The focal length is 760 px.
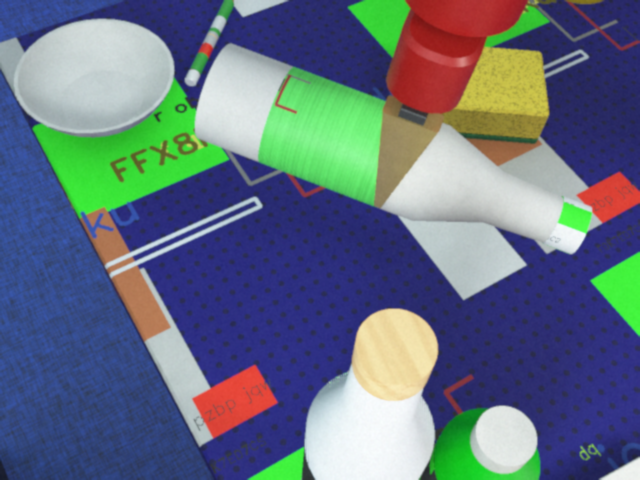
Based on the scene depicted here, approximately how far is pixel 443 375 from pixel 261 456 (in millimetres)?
134

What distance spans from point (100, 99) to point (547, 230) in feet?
1.267

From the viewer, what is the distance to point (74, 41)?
0.642 m

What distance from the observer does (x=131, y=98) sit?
2.087ft

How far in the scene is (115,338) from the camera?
4.528 ft

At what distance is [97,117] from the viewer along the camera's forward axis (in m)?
0.623

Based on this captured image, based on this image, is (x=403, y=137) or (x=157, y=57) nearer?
(x=403, y=137)

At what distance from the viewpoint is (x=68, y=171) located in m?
0.598

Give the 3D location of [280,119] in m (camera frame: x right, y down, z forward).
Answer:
(-0.022, -0.067, 0.427)

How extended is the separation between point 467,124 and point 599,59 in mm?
168

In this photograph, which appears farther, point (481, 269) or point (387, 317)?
point (481, 269)

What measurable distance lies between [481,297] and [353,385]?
27.9 cm

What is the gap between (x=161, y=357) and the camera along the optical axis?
0.518 metres

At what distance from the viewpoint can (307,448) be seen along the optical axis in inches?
14.09

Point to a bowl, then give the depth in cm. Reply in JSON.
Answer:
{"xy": [94, 77], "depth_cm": 64.7}

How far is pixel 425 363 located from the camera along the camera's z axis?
10.80 inches

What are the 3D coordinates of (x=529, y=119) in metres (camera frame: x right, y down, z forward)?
(0.167, -0.096, 0.609)
